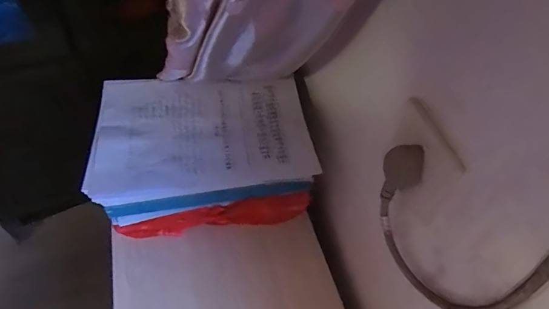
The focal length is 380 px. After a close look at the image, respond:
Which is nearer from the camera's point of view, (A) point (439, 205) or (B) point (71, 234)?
(A) point (439, 205)

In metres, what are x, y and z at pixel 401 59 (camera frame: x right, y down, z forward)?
(0.138, -0.103, 0.417)

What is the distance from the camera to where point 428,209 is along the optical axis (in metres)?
0.360

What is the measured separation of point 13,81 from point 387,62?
38.34 inches

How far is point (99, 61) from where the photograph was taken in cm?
104.5

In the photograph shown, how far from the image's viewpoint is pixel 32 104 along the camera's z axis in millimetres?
1064

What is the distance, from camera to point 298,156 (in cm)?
54.3

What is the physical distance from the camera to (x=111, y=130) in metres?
0.549

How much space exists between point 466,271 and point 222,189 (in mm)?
328

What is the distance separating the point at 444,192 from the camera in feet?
1.106

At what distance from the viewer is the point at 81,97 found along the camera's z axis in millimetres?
1108

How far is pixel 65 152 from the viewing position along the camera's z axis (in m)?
1.227

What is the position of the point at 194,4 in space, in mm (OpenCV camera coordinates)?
(-68, -127, 324)

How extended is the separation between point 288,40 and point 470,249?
28.3cm

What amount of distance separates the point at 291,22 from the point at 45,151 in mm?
1088

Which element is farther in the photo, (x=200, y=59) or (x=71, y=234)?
(x=71, y=234)

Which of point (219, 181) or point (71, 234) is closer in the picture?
point (219, 181)

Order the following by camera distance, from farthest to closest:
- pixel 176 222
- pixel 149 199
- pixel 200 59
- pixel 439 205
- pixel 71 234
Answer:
pixel 71 234 > pixel 176 222 > pixel 149 199 > pixel 200 59 > pixel 439 205

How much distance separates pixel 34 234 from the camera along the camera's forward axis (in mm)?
1416

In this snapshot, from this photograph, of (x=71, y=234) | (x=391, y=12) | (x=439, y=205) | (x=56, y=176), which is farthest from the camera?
(x=71, y=234)

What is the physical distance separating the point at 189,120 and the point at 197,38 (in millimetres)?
214

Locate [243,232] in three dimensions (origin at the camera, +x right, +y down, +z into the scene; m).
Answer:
(-0.050, 0.126, 0.615)

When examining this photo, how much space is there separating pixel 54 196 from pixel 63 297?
376 mm
